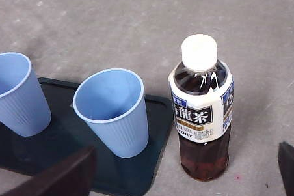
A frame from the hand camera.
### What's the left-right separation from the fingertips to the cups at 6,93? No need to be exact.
left 22 cm

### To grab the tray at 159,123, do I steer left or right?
left

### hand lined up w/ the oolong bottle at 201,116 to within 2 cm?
no

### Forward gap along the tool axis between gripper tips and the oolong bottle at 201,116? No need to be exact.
14 cm

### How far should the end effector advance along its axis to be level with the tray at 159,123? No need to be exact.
28 cm

